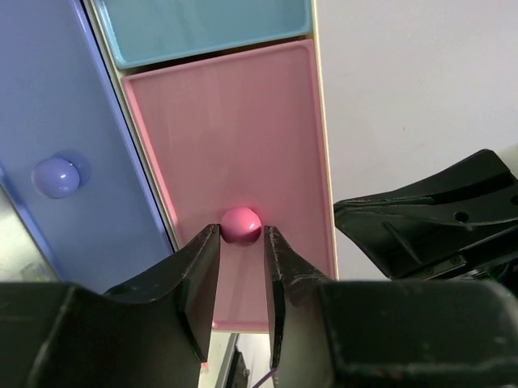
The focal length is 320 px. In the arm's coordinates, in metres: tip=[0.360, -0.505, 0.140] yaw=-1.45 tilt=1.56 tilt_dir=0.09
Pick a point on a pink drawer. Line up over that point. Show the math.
Pink drawer: at (229, 124)
Where the gripper would land: (155, 242)
Gap right in the image ≈ -0.046 m, after correcting for the viewing angle (in raw pixels, the point is right of the landing spot)
Gap up in the image ≈ 0.022 m
Image right, in the arm's axes = (cos(yaw), sin(yaw)) = (cos(-1.45), sin(-1.45)) = (0.121, -0.993)
Image up, in the arm's axes = (-sin(yaw), cos(yaw)) = (0.993, 0.121)
Move = gap right * image right + gap up * image up = -0.046 * (0.121, -0.993) + 0.022 * (0.993, 0.121) = (0.016, 0.048) m
New position = tip + move = (0.360, -0.505) + (0.016, 0.048) = (0.376, -0.457) m
Distance to move = sqrt(0.016^2 + 0.048^2) = 0.051 m
Lined up already (within 0.02 m)? 0.051 >= 0.02, so no
